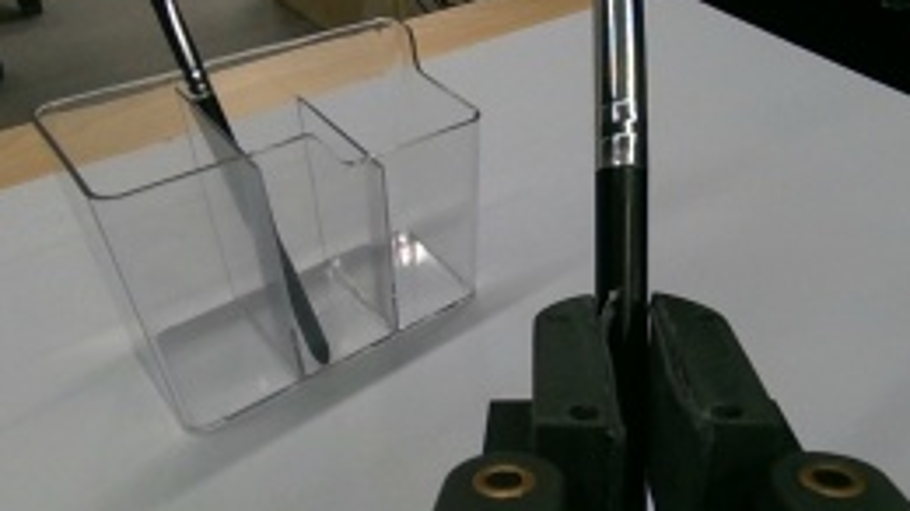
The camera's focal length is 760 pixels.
Is the breadth of the organizer smaller than 2 inches? Yes or no?
no
What's the camera depth reading for the organizer? In inches, please.
approximately 9.5 inches
